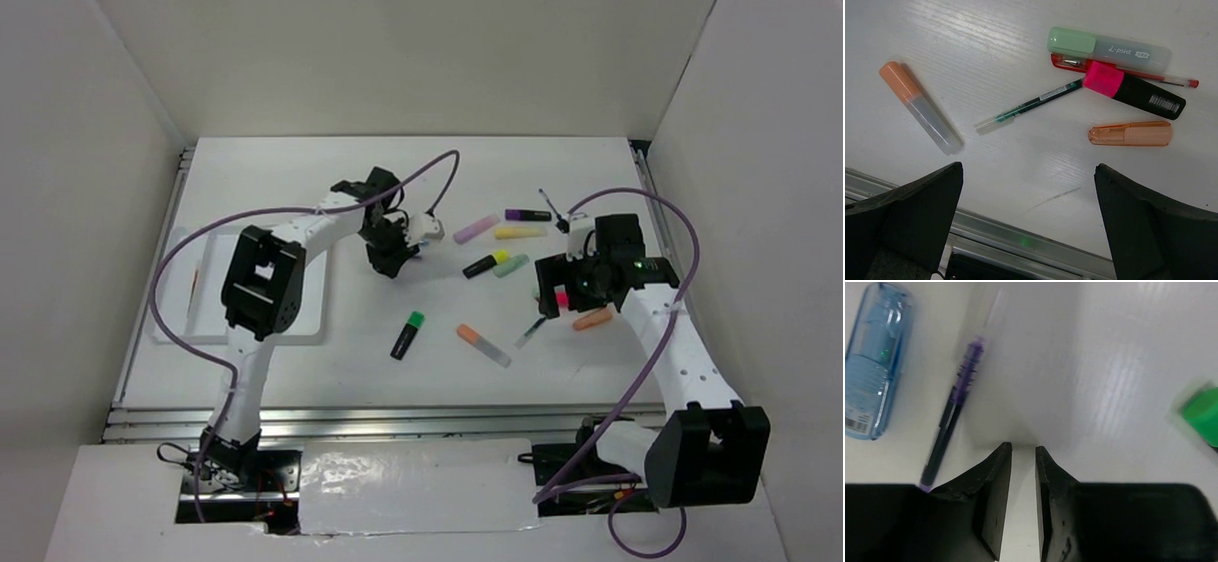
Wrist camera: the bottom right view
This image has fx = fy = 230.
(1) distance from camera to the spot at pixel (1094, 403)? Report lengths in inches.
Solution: 5.6
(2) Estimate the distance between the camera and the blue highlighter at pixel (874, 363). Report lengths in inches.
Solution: 4.5
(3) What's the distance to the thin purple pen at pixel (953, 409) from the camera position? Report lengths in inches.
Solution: 5.4
